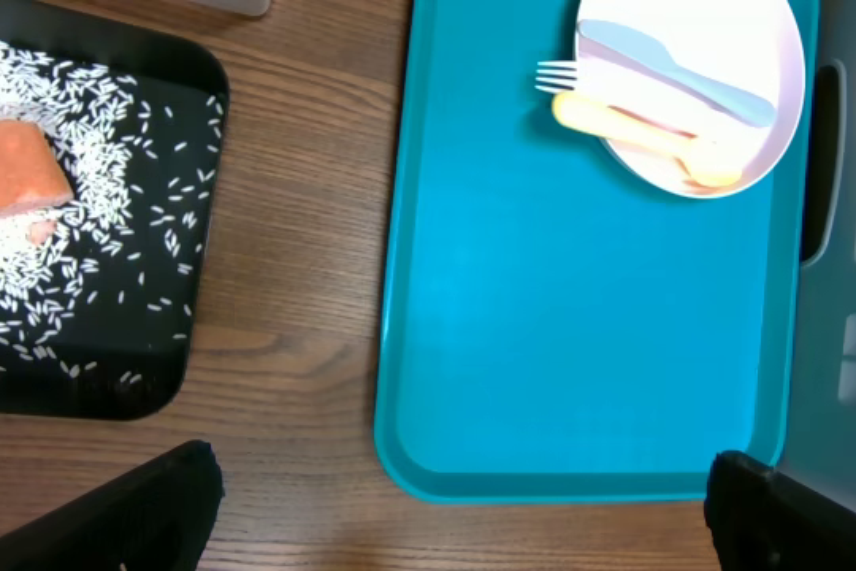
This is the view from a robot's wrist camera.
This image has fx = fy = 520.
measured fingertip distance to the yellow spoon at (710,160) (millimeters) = 346
